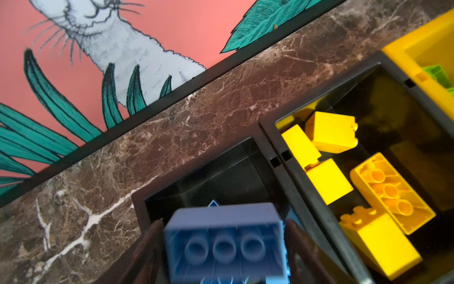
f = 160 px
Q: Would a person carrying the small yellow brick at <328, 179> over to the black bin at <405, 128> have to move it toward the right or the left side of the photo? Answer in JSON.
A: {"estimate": "right"}
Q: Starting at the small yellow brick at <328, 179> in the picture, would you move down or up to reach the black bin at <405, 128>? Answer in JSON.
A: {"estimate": "up"}
